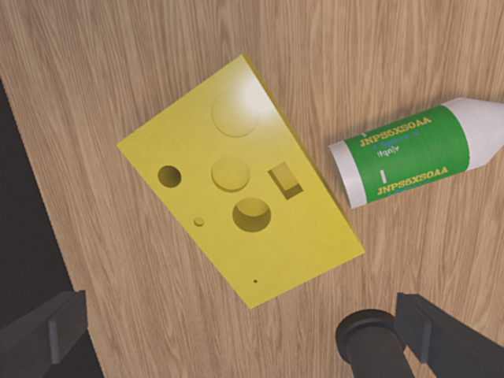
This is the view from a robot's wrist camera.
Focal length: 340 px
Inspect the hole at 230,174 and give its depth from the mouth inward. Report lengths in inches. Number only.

0.3

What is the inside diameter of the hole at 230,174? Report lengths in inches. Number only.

1.4

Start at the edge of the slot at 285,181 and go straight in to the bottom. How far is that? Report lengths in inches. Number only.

0.9

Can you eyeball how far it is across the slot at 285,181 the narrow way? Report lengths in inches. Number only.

0.7

